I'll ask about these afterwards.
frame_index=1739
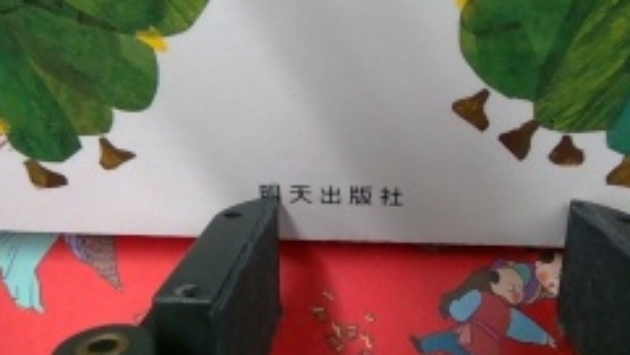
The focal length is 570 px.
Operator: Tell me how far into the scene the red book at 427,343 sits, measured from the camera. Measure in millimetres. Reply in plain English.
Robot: The red book at 427,343 lies at roughly 99 millimeters from the camera.
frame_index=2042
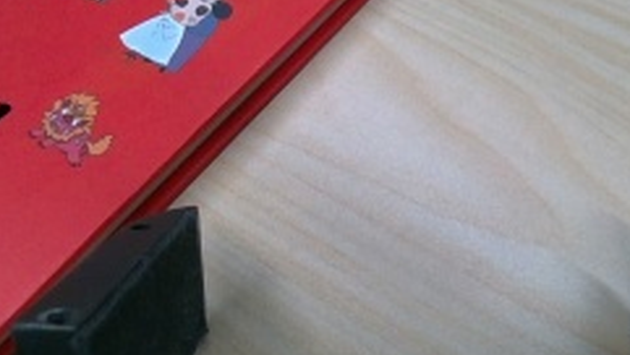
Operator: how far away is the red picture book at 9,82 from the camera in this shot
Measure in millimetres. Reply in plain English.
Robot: The estimated depth of the red picture book at 9,82 from the camera is 121 millimeters.
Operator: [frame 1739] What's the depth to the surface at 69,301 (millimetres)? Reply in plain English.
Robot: The distance from the camera to the surface at 69,301 comes out to 109 millimeters.
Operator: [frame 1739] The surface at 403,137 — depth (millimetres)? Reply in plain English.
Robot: From the lens, the surface at 403,137 is about 85 millimeters away.
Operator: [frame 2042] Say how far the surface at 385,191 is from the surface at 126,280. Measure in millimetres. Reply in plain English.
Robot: The surface at 126,280 lies at a distance from the surface at 385,191 of about 59 millimeters.
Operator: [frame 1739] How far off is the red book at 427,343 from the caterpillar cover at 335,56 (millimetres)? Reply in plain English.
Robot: A straight line from the caterpillar cover at 335,56 to the red book at 427,343 would be 53 millimeters long.
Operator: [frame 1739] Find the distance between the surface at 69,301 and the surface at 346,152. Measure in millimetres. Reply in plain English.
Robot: Straight-line distance, the surface at 69,301 to the surface at 346,152: 62 millimeters.
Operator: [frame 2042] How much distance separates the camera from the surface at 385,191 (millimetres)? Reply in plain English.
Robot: The z-distance from the camera to the surface at 385,191 is 114 millimeters.
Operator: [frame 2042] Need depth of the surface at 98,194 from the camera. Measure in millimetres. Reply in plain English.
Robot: From the lens, the surface at 98,194 is about 106 millimeters away.
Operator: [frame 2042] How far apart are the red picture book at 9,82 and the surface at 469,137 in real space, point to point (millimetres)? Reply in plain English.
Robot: The red picture book at 9,82 and the surface at 469,137 are 95 millimeters apart.
